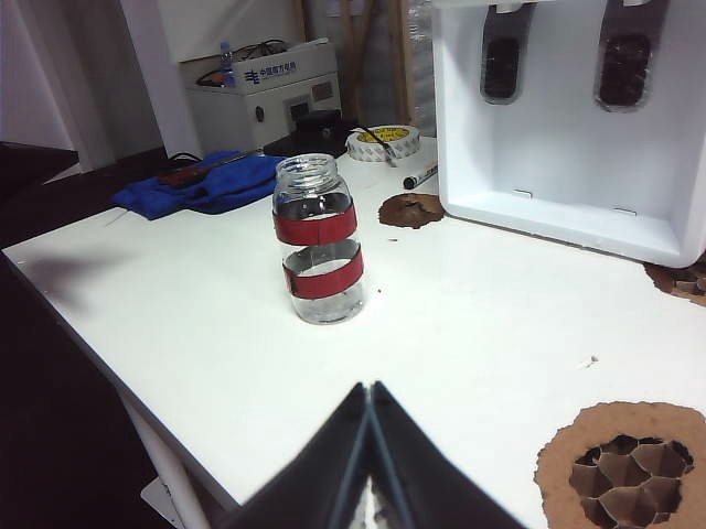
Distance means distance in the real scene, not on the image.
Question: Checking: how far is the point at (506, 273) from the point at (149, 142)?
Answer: roughly 386 centimeters

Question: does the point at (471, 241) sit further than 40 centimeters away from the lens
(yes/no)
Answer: yes

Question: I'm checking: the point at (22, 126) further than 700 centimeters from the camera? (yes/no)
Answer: no

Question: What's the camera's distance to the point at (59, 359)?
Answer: roughly 173 centimeters

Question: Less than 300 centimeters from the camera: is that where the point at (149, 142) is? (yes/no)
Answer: no

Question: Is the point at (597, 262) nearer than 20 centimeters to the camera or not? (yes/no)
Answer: no

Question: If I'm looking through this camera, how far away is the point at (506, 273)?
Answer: roughly 44 centimeters

